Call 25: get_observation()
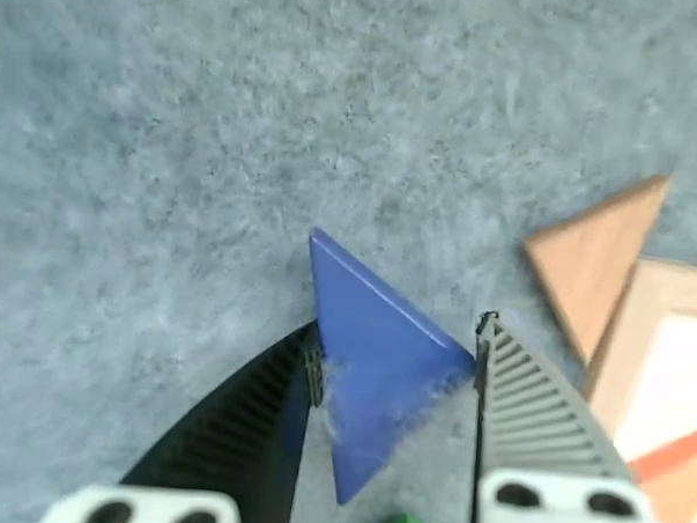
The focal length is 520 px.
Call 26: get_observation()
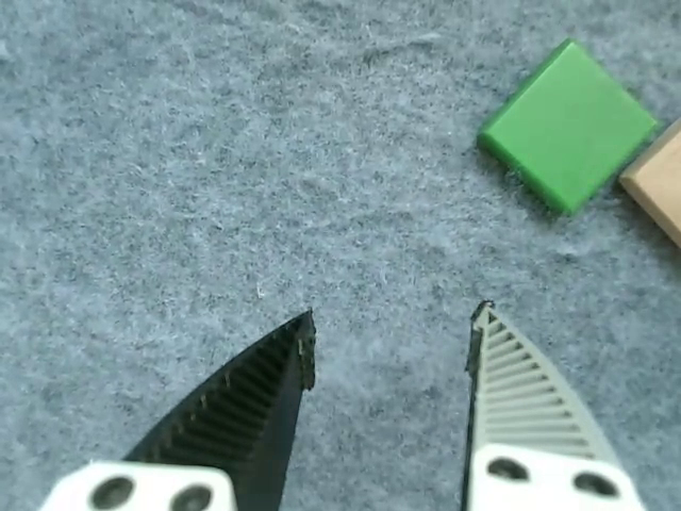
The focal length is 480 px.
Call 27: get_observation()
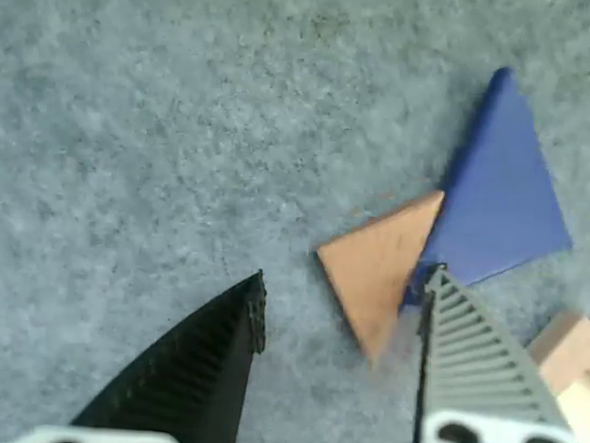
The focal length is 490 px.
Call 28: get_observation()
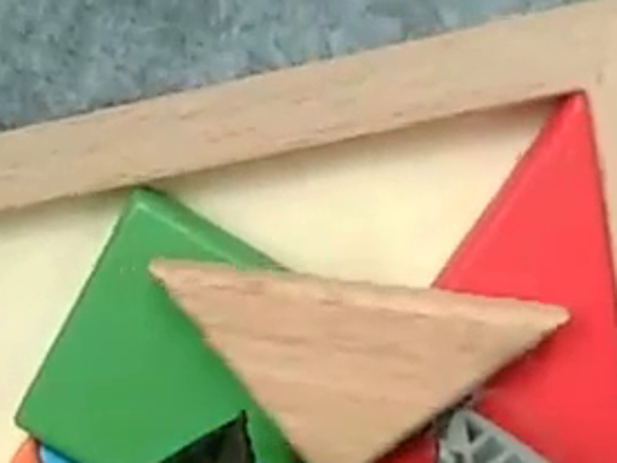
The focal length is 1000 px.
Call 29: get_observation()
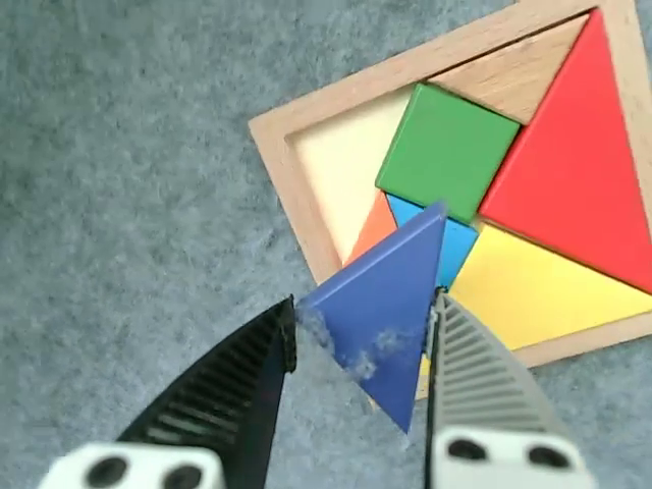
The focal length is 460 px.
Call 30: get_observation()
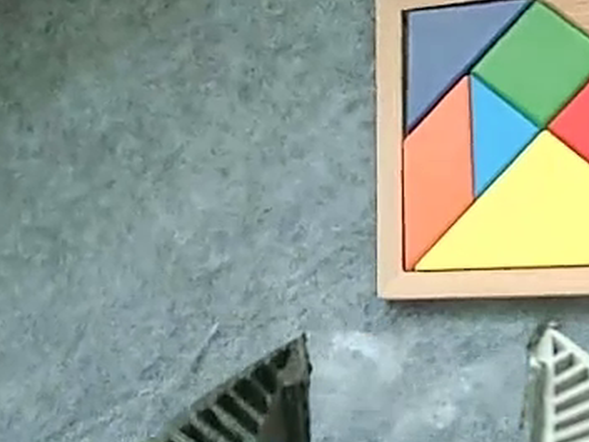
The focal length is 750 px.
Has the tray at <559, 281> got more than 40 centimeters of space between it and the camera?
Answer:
nope
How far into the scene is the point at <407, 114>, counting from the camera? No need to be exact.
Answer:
It's 28 centimeters away.
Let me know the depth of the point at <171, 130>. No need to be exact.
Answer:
About 33 centimeters from the camera.
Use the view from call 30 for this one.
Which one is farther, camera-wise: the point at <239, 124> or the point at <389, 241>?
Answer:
The point at <239, 124> is deeper.
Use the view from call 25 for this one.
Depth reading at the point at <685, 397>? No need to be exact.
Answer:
Approximately 14 centimeters.
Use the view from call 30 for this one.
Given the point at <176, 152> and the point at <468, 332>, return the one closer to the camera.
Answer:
The point at <468, 332> is nearer.
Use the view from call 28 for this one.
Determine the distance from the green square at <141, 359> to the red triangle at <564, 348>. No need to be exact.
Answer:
roughly 5 centimeters
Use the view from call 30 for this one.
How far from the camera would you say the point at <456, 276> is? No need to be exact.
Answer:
Maybe 26 centimeters.
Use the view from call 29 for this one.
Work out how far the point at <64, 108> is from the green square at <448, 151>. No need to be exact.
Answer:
~14 centimeters
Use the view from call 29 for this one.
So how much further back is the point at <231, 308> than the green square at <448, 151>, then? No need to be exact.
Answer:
The point at <231, 308> is 4 centimeters farther back.
